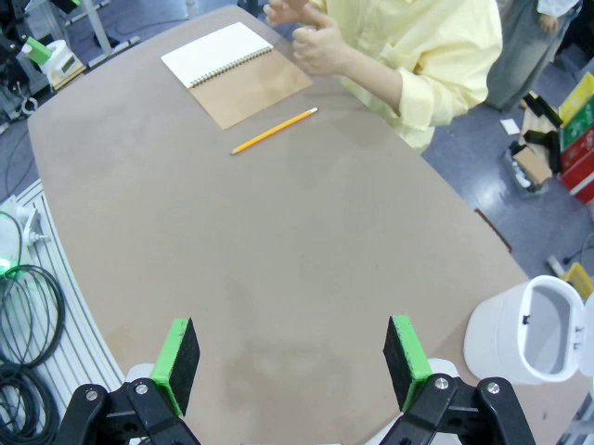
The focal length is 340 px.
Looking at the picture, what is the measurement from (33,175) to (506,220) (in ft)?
8.969

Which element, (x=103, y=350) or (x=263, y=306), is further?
(x=103, y=350)

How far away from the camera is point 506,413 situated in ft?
0.238

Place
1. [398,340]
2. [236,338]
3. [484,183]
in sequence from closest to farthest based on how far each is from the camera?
[398,340] < [236,338] < [484,183]

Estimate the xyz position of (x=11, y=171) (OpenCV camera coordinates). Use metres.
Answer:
(-1.847, -0.387, 1.593)

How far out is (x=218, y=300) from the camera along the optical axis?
0.451 meters

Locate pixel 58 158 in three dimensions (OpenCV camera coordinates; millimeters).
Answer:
(-465, -140, 531)

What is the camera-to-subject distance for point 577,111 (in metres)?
1.662

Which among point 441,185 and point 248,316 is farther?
point 441,185

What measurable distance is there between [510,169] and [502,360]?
1706 mm

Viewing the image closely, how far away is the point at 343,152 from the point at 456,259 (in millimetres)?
255

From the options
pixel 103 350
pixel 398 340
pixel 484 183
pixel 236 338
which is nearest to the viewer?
pixel 398 340

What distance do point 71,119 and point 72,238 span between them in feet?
0.941

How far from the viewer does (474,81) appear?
20.74 inches

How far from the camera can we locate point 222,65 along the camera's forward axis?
62.4 centimetres

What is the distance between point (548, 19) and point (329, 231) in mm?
1504

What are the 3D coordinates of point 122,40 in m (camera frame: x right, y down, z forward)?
(-1.271, -1.386, 1.943)

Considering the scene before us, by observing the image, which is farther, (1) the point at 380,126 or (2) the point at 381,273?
(1) the point at 380,126

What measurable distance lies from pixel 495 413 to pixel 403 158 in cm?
53.2

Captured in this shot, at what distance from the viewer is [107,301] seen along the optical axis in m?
0.439

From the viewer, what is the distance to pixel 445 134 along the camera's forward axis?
1.749m

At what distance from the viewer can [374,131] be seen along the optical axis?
57.9cm

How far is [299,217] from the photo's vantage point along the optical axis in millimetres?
506
